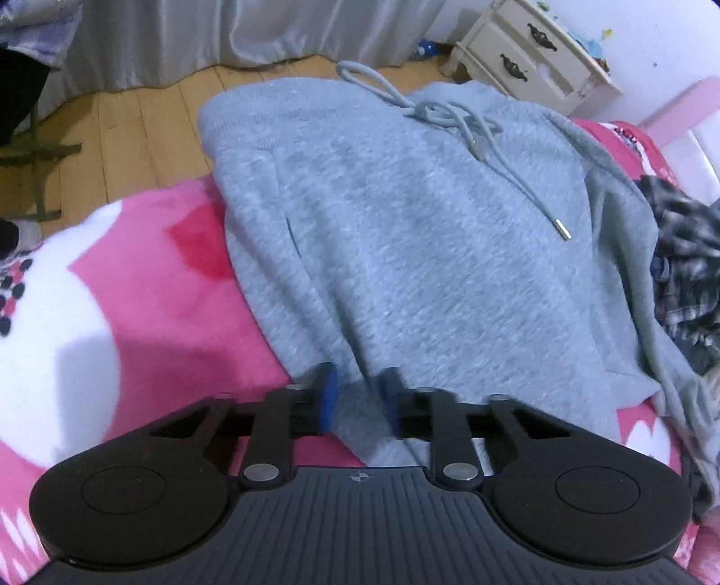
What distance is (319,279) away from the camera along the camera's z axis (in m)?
0.145

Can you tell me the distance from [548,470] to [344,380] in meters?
0.093

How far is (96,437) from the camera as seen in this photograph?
10.2 centimetres

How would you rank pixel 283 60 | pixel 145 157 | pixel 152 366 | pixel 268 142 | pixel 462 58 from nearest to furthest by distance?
1. pixel 152 366
2. pixel 268 142
3. pixel 145 157
4. pixel 283 60
5. pixel 462 58

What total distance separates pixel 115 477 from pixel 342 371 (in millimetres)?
100

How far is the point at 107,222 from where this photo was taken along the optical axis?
0.448 ft

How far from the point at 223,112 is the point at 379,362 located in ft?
0.490

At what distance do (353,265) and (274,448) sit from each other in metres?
0.092

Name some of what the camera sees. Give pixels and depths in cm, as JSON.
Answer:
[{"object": "pink bed", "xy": [149, 288], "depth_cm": 13.3}, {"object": "floor", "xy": [135, 135], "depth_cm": 58.6}]

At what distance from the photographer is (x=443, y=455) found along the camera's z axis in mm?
65

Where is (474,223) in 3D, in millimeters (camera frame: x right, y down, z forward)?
(59, -39, 173)

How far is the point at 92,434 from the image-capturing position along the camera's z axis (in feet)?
0.331

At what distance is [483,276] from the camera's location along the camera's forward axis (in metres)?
0.166

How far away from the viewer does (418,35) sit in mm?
874

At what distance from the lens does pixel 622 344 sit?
0.250m

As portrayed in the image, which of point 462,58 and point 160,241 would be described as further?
point 462,58

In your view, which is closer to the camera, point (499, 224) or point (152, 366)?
point (152, 366)

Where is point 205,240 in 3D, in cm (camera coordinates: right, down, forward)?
(-7.7, -2.7, 15.1)
